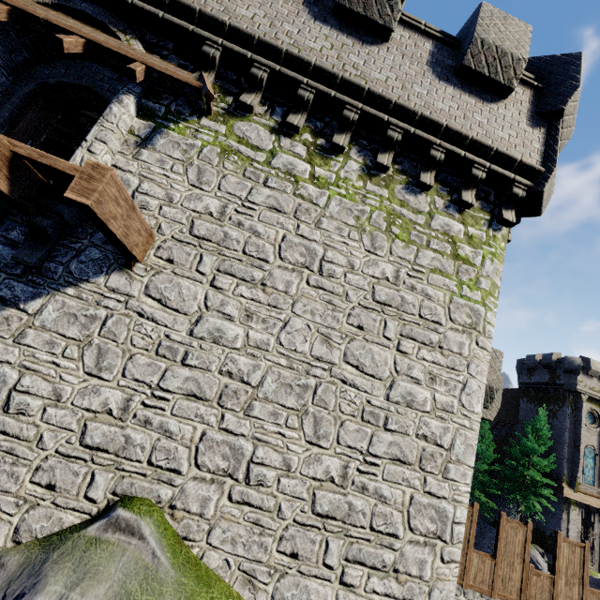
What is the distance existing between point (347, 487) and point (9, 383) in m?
5.20

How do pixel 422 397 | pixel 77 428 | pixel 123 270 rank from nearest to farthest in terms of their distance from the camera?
pixel 77 428, pixel 123 270, pixel 422 397

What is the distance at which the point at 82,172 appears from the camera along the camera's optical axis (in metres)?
3.35

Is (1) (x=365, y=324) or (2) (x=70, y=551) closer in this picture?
(2) (x=70, y=551)

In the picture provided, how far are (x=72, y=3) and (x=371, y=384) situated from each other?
9.25 meters

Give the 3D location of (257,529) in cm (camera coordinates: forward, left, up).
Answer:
(438, 62, -335)

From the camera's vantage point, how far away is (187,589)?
3.69 meters

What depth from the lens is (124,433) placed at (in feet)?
14.3

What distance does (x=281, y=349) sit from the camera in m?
5.08

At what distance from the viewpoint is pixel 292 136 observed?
6.16 m

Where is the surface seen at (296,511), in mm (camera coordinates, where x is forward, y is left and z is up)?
(4531, 50, -3193)

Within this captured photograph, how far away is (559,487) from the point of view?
3072cm

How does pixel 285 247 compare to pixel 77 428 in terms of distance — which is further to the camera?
pixel 285 247

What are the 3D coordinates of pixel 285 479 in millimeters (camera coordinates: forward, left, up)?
(4609, 223, -2758)

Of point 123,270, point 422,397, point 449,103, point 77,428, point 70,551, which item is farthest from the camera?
point 449,103

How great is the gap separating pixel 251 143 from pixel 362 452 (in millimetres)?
6016

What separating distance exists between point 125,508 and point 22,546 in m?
1.33

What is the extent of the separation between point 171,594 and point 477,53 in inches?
424

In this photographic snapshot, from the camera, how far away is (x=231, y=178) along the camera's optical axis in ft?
18.6

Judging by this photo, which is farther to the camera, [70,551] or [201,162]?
[201,162]

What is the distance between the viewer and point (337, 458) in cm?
482

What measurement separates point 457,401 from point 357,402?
1.92 metres

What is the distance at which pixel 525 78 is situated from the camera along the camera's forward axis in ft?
23.3
